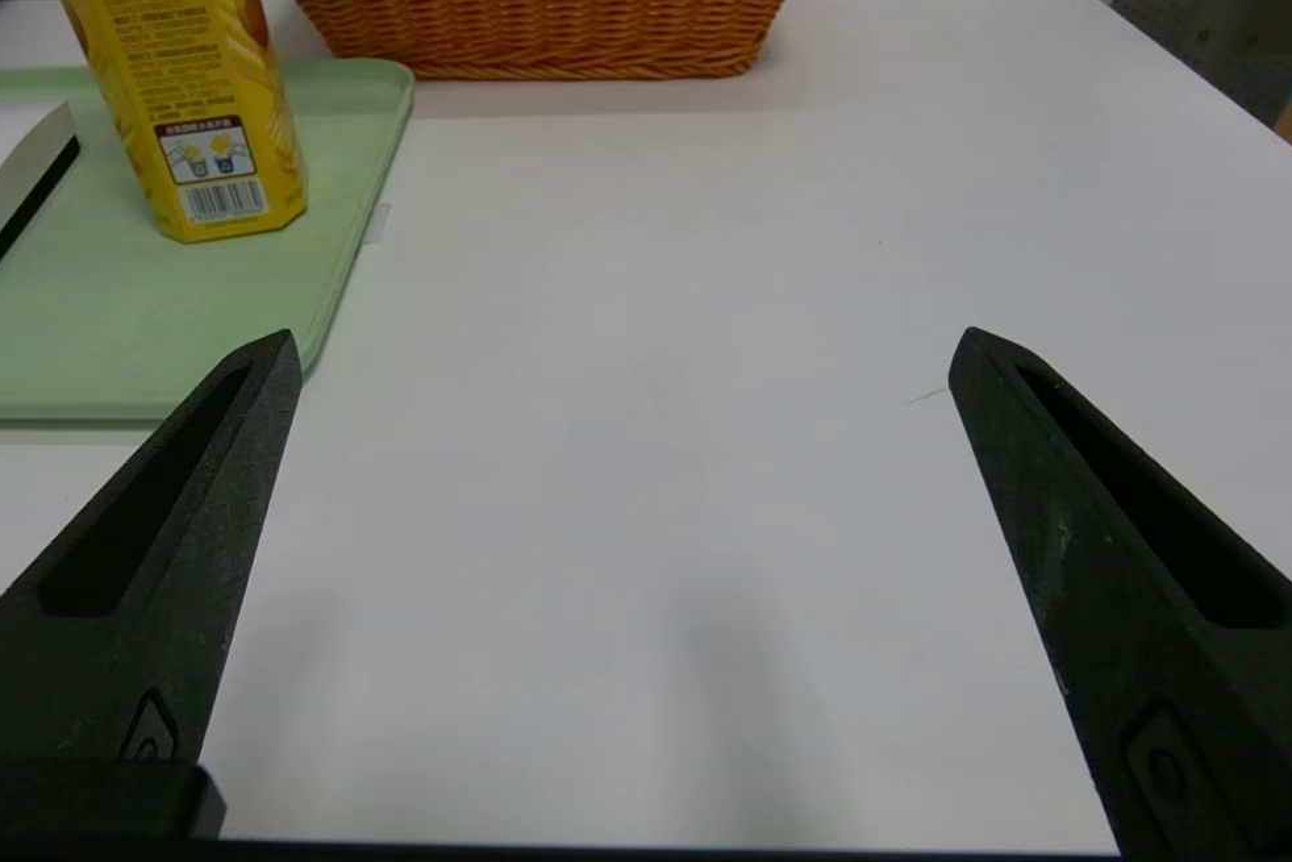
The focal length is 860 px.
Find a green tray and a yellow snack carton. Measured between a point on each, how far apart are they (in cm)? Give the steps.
Green tray: pixel (70, 336), depth ≈ 30.0 cm
Yellow snack carton: pixel (167, 61), depth ≈ 29.0 cm
Gap in the image plane ≈ 10.1 cm
Depth gap = 30.0 − 29.0 = 1.0 cm
Distance = √(gap in the image plane² + depth gap²) = √(10.1² + 1.0²) = 10.1 cm
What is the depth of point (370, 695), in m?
0.197
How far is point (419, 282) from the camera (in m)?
0.318
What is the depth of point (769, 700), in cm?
19.2
